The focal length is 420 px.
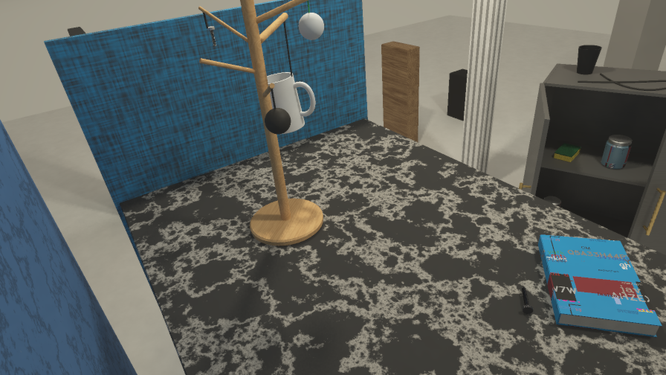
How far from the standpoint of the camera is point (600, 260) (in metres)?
0.648

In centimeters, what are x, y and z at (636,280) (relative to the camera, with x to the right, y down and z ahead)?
(44.3, 13.6, 60.8)

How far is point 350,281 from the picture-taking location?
0.689 m

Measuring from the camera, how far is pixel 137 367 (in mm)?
1382

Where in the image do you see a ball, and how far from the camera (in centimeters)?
(311, 26), 63.1 centimeters

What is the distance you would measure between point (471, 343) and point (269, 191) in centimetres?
55.3

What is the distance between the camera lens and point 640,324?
0.549 meters

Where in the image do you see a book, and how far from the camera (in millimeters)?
(595, 286), 606 millimeters

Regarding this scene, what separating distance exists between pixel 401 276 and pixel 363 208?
21.1 centimetres

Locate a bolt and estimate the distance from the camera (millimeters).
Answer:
(527, 306), 595 millimeters

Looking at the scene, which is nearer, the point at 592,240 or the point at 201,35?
the point at 592,240

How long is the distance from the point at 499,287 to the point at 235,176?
2.161 ft

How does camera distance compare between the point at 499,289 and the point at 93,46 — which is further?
the point at 93,46

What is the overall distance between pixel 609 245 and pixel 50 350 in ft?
2.728

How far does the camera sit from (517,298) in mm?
628

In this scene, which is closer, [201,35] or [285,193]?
[285,193]

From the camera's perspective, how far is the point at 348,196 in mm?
912

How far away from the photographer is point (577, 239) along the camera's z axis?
0.695 m

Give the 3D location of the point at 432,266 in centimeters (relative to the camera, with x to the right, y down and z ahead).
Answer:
(16.7, 13.3, 70.2)

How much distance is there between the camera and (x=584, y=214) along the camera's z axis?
1841mm
